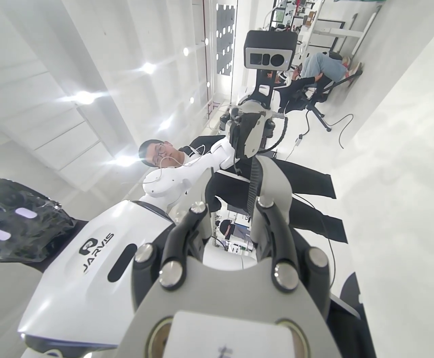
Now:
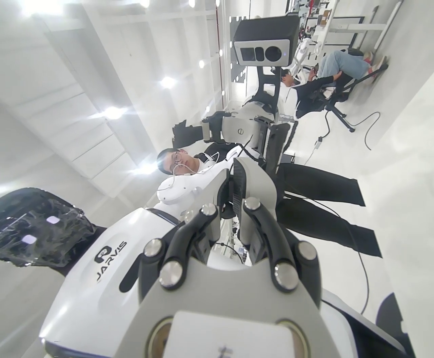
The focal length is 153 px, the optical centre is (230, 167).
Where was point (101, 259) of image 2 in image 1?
[87, 251]
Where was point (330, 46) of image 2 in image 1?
[313, 47]
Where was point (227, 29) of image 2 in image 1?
[213, 17]
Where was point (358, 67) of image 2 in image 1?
[337, 70]
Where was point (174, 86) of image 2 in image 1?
[155, 73]
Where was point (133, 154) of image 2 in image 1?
[109, 144]
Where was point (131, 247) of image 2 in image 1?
[118, 238]
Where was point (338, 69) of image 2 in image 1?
[319, 70]
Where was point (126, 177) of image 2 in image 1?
[100, 169]
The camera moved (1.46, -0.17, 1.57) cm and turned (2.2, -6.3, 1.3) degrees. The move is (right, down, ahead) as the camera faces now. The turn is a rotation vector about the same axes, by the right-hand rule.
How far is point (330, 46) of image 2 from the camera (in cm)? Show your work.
In image 1: (313, 47)
Lens distortion: small
Corrected for the turn = (313, 47) rotated by (-2.2, 6.3, -1.3) degrees = (330, 47)
Parallax in y = 47 − 46 = 1 px, too small to triangulate
Depth by eye ≈ 250.4 cm
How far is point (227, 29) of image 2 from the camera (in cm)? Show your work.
In image 1: (213, 17)
Lens distortion: small
Corrected for the turn = (213, 17) rotated by (-2.2, 6.3, -1.3) degrees = (227, 29)
Parallax in x = 227 − 227 = 0 px, too small to triangulate
Depth by eye ≈ 535.7 cm
